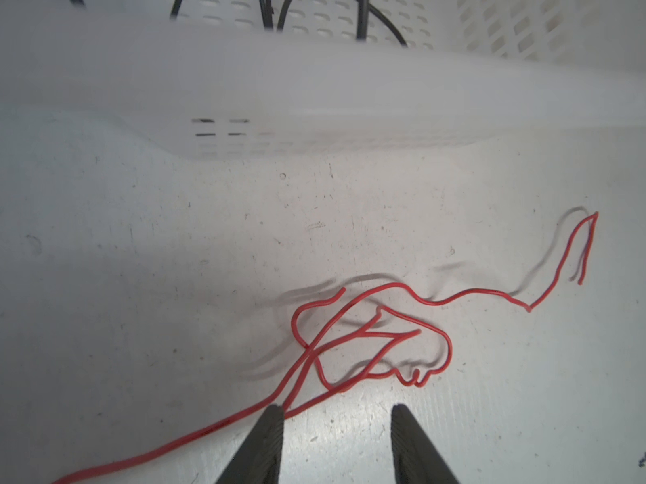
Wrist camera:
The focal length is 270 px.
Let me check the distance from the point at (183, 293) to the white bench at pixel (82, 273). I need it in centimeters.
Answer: 4.1
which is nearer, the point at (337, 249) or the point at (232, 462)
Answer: point at (232, 462)
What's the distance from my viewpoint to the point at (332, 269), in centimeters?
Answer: 15.9
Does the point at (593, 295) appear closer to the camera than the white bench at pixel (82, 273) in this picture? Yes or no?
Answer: no
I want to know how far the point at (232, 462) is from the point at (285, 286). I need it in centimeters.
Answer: 8.7
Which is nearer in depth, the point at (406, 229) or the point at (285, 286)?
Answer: point at (285, 286)
